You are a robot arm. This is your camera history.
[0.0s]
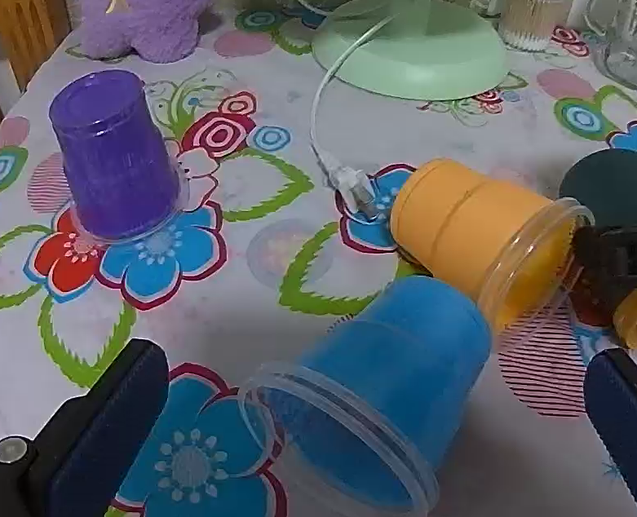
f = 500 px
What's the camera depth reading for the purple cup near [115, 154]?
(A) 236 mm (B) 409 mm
(A) 236 mm
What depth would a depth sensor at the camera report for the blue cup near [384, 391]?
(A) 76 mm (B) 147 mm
(B) 147 mm
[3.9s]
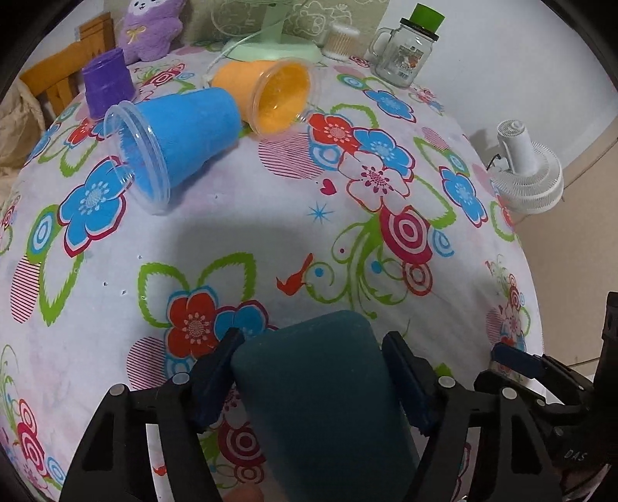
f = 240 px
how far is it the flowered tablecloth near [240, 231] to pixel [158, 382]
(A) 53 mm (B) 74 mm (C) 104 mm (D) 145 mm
(C) 104 mm
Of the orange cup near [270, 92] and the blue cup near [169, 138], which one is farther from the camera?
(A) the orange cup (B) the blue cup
(A) the orange cup
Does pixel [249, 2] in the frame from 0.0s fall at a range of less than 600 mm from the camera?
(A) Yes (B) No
(A) Yes
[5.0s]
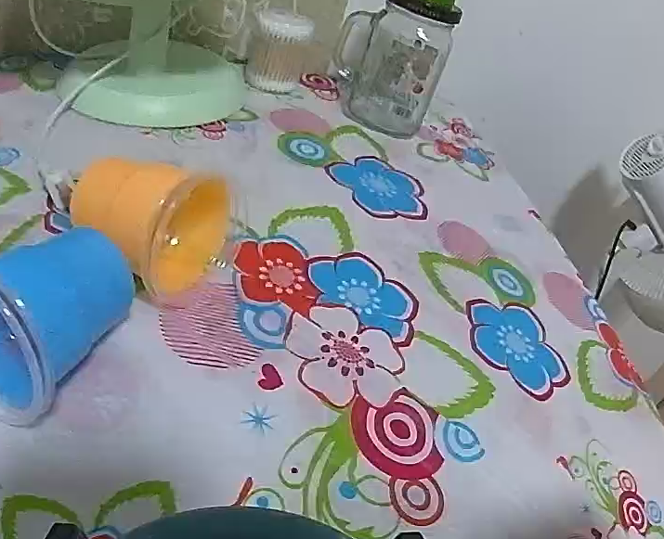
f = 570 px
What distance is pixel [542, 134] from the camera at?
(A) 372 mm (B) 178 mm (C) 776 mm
(C) 776 mm
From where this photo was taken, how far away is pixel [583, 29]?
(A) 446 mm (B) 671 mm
(B) 671 mm
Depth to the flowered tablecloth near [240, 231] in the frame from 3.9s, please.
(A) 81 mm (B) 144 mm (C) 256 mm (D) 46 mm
(B) 144 mm
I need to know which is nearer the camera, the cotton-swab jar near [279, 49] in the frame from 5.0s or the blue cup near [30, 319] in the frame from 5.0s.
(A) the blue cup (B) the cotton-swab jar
(A) the blue cup
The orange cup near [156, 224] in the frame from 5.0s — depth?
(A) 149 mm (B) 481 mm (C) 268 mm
(C) 268 mm
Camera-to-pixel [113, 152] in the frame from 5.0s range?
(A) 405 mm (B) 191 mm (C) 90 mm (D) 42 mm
(A) 405 mm
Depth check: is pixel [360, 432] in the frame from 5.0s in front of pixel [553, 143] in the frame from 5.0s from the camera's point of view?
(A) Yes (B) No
(A) Yes
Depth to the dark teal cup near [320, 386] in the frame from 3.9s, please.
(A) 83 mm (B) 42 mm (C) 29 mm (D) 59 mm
(A) 83 mm
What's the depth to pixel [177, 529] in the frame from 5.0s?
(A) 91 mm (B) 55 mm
(A) 91 mm
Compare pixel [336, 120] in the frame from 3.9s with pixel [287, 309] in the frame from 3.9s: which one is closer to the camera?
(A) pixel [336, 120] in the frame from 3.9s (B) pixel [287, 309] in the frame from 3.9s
(B) pixel [287, 309] in the frame from 3.9s
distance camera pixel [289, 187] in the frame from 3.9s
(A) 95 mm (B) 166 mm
(B) 166 mm
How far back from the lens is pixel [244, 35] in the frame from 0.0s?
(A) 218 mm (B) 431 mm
(B) 431 mm
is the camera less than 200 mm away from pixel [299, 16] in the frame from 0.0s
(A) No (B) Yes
(A) No
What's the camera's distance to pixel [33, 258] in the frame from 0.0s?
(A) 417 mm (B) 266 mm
(B) 266 mm
